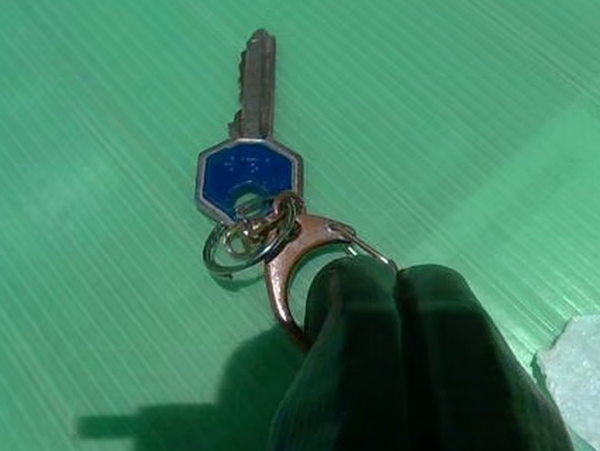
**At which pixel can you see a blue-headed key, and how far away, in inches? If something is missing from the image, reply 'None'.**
(251, 147), 5.3 inches

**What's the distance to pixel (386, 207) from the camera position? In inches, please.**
Pixel (386, 207) sits about 5.1 inches away.

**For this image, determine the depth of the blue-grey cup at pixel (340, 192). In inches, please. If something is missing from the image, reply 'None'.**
None

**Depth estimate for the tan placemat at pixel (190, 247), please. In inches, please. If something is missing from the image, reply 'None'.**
None

